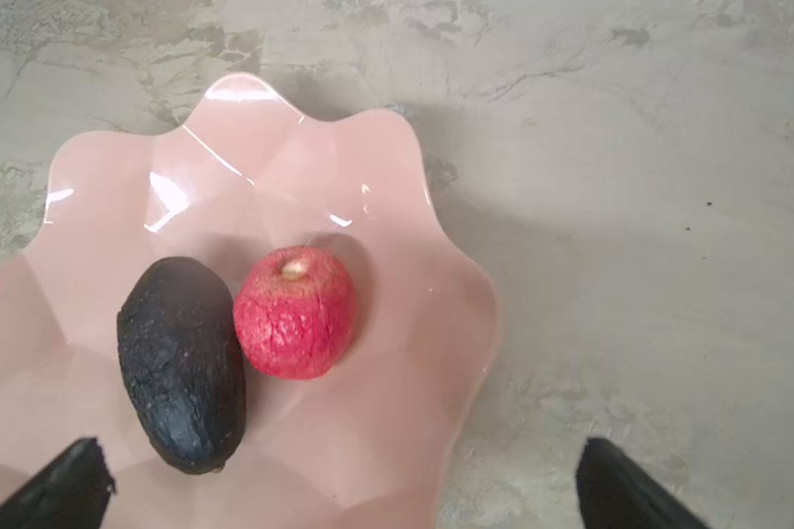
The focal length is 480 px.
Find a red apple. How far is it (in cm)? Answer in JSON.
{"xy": [294, 313], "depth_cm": 20.5}
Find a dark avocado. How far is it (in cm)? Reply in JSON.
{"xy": [180, 362], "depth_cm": 20.4}
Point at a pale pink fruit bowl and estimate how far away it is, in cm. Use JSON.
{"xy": [257, 161], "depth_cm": 27.7}
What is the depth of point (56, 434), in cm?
22.7
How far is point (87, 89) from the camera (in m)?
0.392
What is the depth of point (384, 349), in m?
0.227
